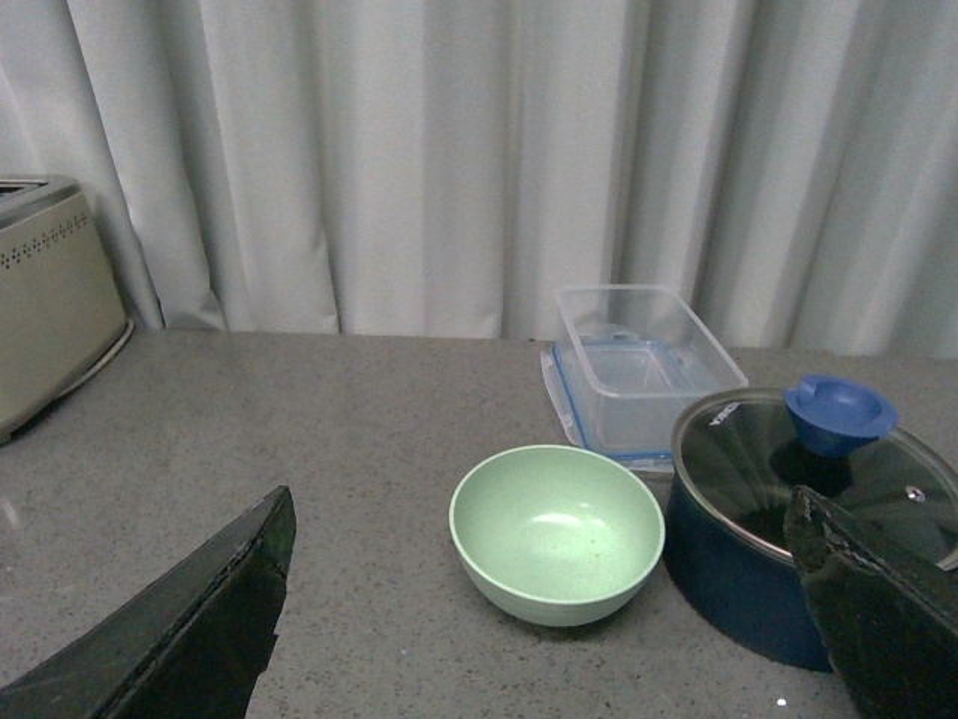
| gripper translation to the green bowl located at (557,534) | 0.049 meters to the right, 0.257 meters down, 0.243 meters forward. |
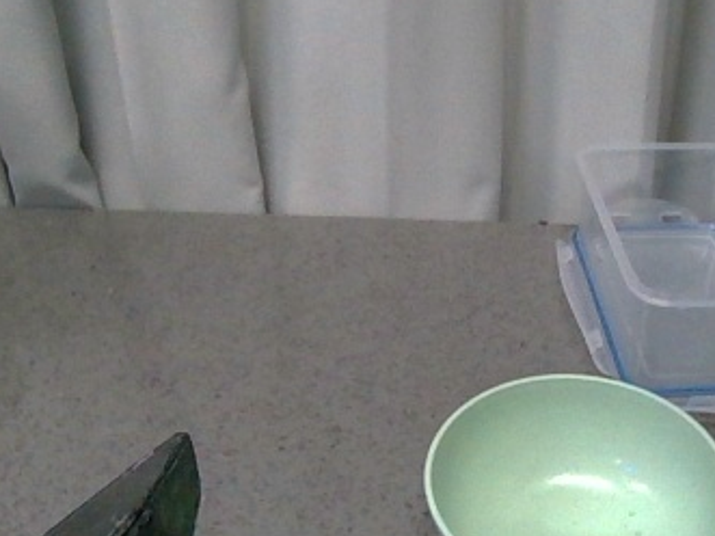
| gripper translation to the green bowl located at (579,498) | 0.050 meters to the right, 0.256 meters down, 0.245 meters forward. |
